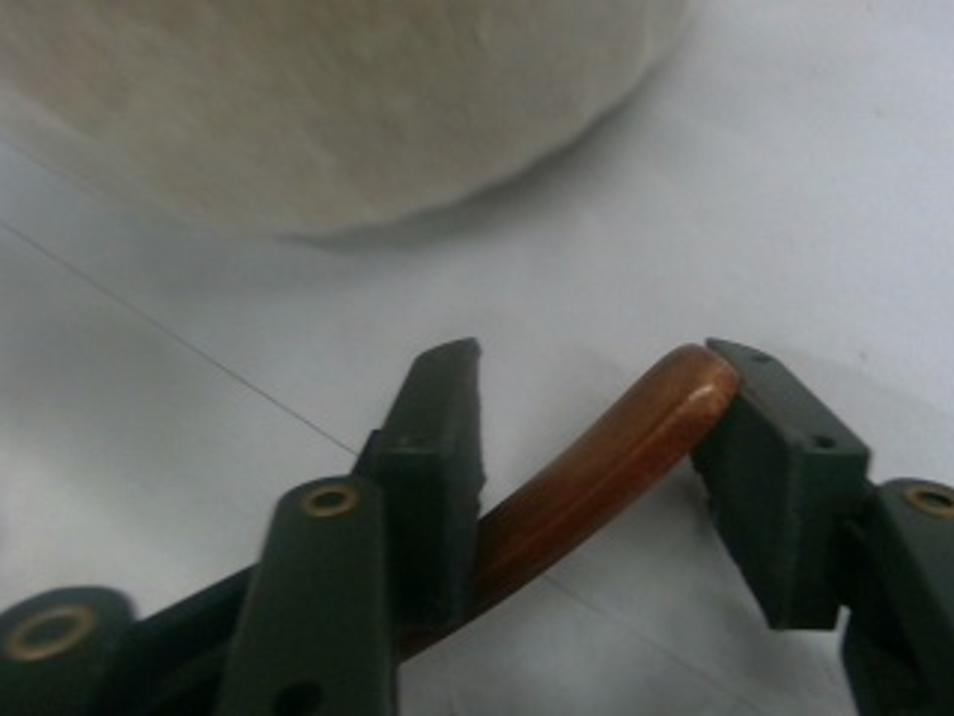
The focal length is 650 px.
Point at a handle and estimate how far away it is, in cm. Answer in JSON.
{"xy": [603, 472], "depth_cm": 8.2}
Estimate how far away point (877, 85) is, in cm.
13.5
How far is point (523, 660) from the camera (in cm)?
10.5
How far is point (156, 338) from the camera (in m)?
0.14
